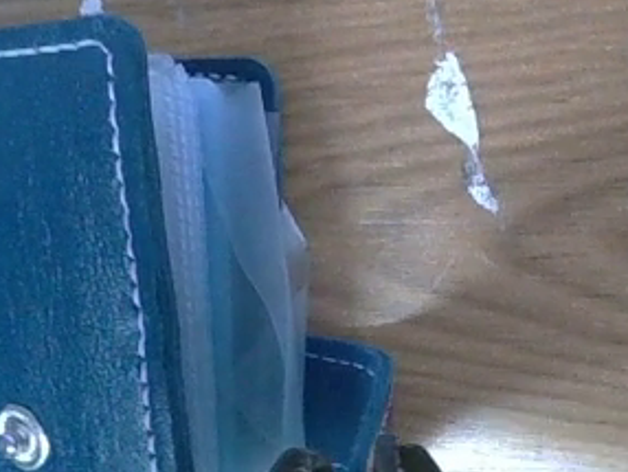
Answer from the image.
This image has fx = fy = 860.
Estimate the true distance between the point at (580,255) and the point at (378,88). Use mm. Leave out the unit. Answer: 37
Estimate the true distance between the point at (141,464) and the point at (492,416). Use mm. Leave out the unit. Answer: 51
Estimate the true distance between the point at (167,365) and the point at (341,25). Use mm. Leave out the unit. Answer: 54
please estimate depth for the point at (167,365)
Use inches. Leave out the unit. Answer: 3.9
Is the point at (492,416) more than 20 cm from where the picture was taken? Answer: no
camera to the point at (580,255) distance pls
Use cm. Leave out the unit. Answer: 11.7
